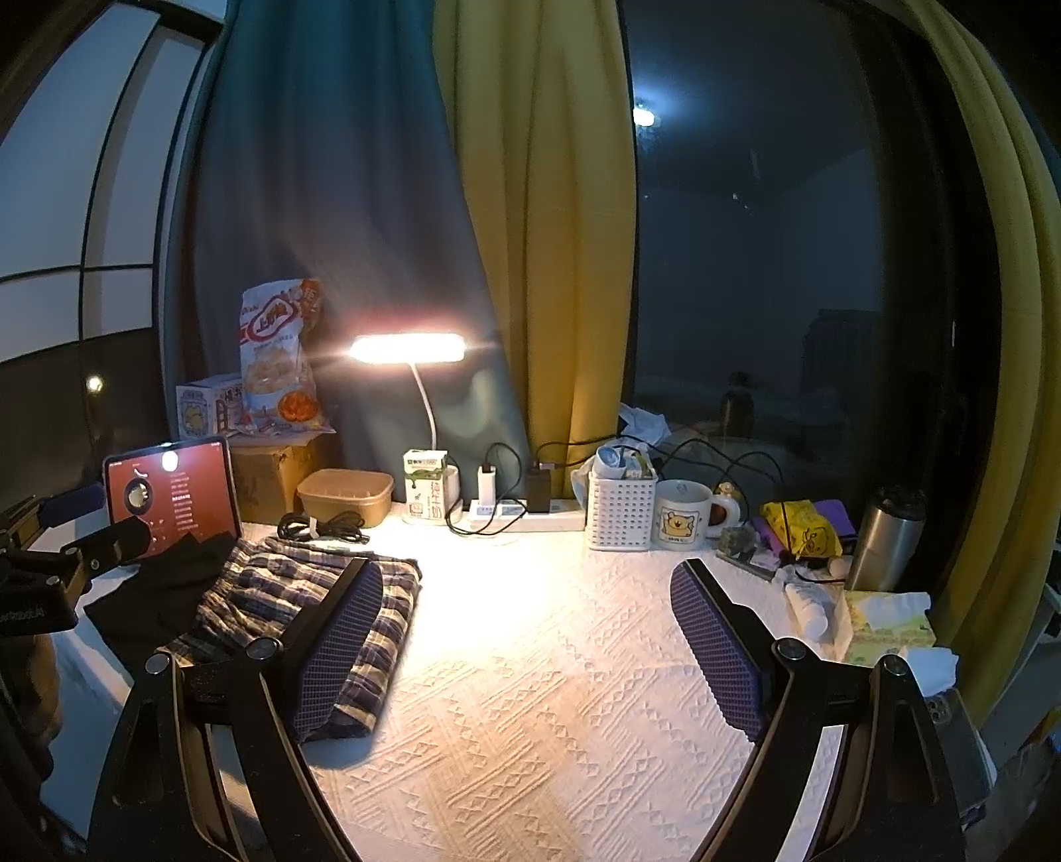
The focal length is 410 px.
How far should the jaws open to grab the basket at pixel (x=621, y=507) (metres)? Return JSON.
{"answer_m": 0.097}
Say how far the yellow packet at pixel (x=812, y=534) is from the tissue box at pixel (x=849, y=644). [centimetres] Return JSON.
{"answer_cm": 21.4}
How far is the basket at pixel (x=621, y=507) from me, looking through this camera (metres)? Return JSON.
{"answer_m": 0.564}
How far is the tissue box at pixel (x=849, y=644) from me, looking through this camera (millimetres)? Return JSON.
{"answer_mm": 286}
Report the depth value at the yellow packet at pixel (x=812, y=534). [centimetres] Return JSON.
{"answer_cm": 46.8}
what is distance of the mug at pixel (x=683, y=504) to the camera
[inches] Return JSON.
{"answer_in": 21.9}
